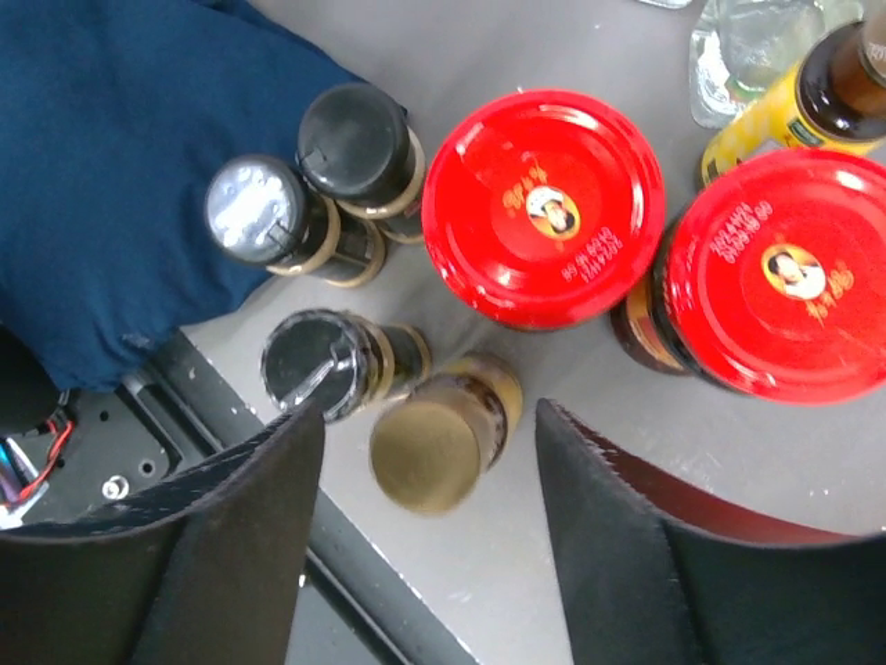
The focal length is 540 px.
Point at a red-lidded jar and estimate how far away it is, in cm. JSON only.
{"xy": [543, 211], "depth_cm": 14.5}
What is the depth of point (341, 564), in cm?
30.6
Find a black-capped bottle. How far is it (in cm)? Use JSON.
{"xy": [269, 222], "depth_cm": 19.1}
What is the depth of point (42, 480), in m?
0.32
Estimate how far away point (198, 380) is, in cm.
32.2
